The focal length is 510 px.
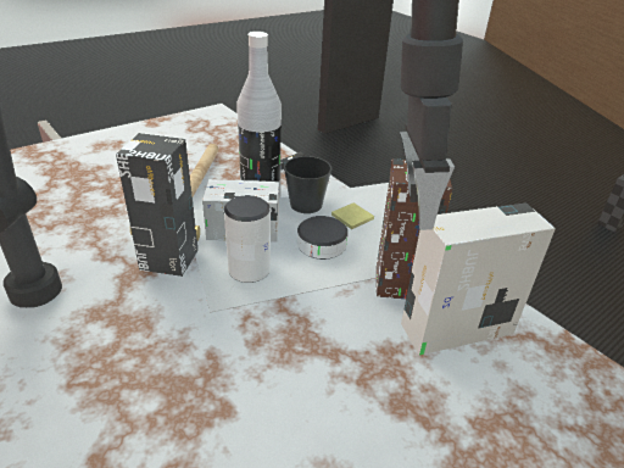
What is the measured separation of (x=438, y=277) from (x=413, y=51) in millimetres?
274

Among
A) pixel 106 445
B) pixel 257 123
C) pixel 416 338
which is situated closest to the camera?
pixel 106 445

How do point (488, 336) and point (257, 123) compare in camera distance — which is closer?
point (488, 336)

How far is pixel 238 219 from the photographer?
0.71 meters

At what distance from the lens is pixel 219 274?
79.8 cm

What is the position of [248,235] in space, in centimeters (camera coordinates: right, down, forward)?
(-9.1, 0.3, 72.7)

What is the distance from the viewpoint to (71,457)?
554mm

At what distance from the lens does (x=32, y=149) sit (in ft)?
3.61

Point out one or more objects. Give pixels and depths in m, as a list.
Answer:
- bottle [258,118]: 0.858 m
- tile [352,216]: 0.931 m
- box [159,202]: 0.715 m

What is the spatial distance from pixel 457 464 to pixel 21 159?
99.6cm

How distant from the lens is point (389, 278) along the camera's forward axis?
74.6 centimetres

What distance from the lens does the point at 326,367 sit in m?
0.66

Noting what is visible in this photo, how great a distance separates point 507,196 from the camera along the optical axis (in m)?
2.76

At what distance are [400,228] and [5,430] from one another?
1.716 feet

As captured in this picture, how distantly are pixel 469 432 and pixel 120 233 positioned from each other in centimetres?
62.9

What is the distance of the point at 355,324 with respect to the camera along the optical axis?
0.72 meters

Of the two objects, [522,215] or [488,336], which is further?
[488,336]

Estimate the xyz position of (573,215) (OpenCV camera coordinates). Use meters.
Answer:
(1.388, -0.100, 2.635)
